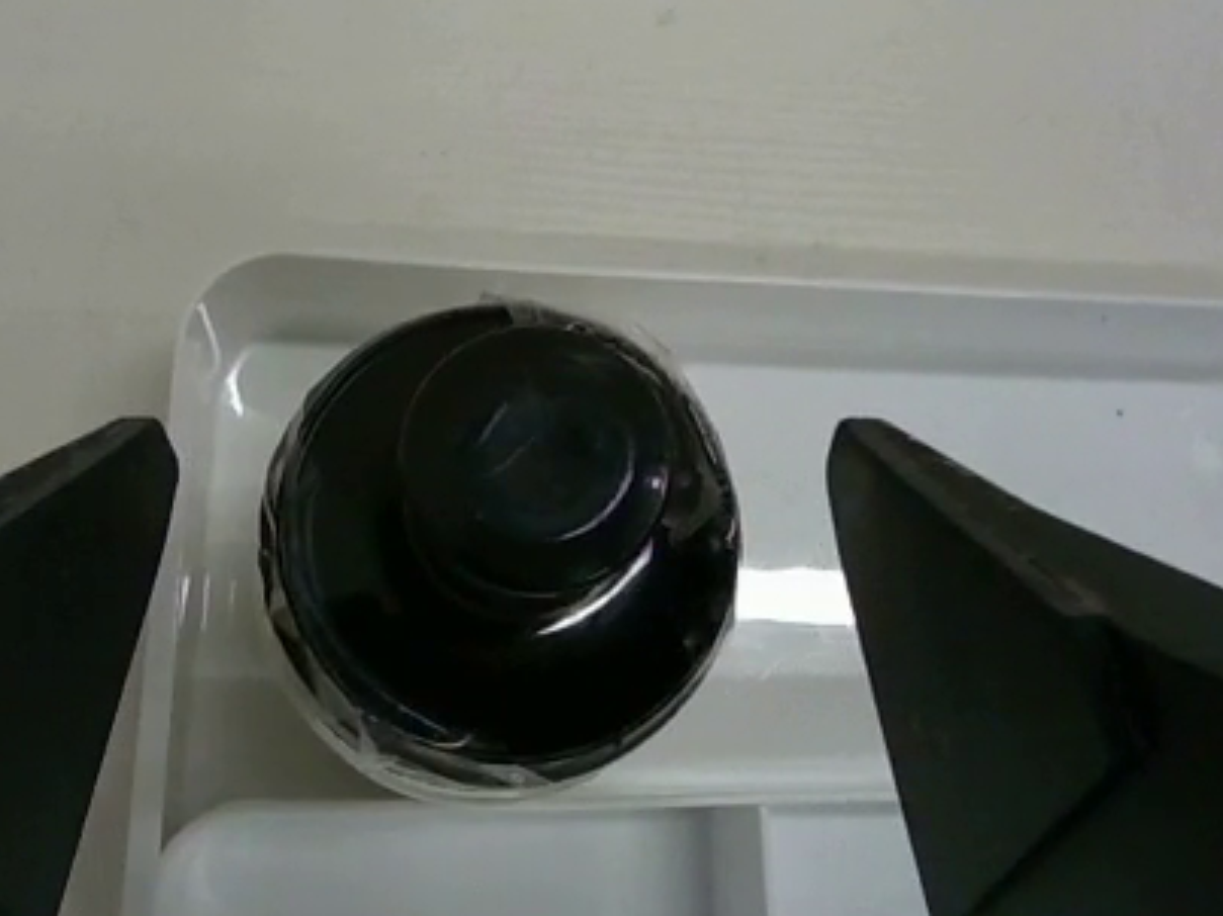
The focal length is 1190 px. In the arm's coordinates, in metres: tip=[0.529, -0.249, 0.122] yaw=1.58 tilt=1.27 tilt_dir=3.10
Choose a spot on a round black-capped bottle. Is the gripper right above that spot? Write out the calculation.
Round black-capped bottle: at (499, 526)
Where the gripper would land: (495, 448)
Gap right in the picture ≈ -0.005 m
Gap up in the picture ≈ -0.019 m
Picture right, in the arm's axes = (cos(yaw), sin(yaw)) = (cos(1.58), sin(1.58)) = (-0.009, 1.000)
Picture up, in the arm's axes = (-sin(yaw), cos(yaw)) = (-1.000, -0.009)
Move = gap right · picture right + gap up · picture up = -0.005 · (-0.009, 1.000) + (-0.019) · (-1.000, -0.009) = (0.019, -0.005) m
Goal = tip + move = (0.529, -0.249) + (0.019, -0.005) = (0.548, -0.254) m
Distance to move = √(0.019² + (-0.005)²) = 0.01965 m
Lined up (within 0.02 m)? 0.01965 < 0.02, so yes
